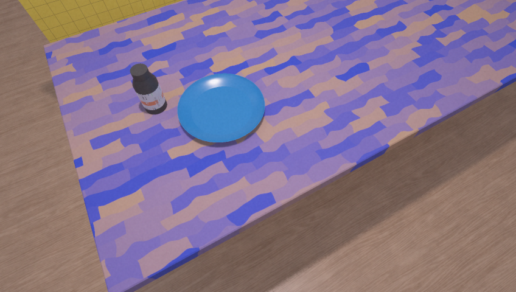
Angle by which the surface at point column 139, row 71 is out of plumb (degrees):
89°
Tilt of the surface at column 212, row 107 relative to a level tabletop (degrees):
0°
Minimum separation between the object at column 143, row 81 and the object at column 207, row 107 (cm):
2.8 cm
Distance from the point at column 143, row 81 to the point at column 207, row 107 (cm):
12.8 cm
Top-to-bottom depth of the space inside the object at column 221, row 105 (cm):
1.3 cm
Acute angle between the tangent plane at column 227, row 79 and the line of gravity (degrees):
64°
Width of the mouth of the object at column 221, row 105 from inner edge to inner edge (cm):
16.8 cm
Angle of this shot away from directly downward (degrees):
31°
